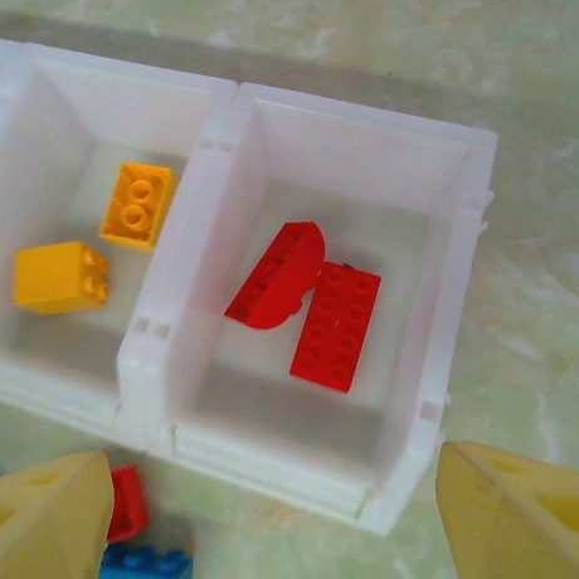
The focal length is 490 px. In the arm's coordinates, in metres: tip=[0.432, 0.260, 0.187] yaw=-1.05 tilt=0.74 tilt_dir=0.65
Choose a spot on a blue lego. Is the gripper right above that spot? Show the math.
Blue lego: pixel (178, 560)
Spot straight below the gripper: (311, 443)
Error right in the picture ≈ -0.067 m
Error up in the picture ≈ -0.054 m
Picture right, in the arm's axes = (cos(yaw), sin(yaw)) = (cos(-1.05), sin(-1.05)) = (0.498, -0.867)
Picture up, in the arm's axes = (-sin(yaw), cos(yaw)) = (0.867, 0.498)
Move = error right × picture right + error up × picture up = -0.067 × (0.498, -0.867) + (-0.054) × (0.867, 0.498) = (-0.080, 0.031) m
Target = tip + move = (0.432, 0.260) + (-0.080, 0.031) = (0.352, 0.291) m
Distance to move = √((-0.080)² + 0.031²) = 0.086 m
Lined up (within 0.02 m)? 0.086 ≥ 0.02, so no
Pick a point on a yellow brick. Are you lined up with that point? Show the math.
Yellow brick: pixel (144, 188)
Spot straight below the gripper: (311, 443)
Error right in the picture ≈ -0.092 m
Error up in the picture ≈ 0.146 m
Picture right, in the arm's axes = (cos(yaw), sin(yaw)) = (cos(-1.05), sin(-1.05)) = (0.498, -0.867)
Picture up, in the arm's axes = (-sin(yaw), cos(yaw)) = (0.867, 0.498)
Move = error right × picture right + error up × picture up = -0.092 × (0.498, -0.867) + 0.146 × (0.867, 0.498) = (0.081, 0.152) m
Target = tip + move = (0.432, 0.260) + (0.081, 0.152) = (0.513, 0.412) m
Distance to move = √(0.081² + 0.152²) = 0.172 m
Lined up (within 0.02 m)? 0.172 ≥ 0.02, so no
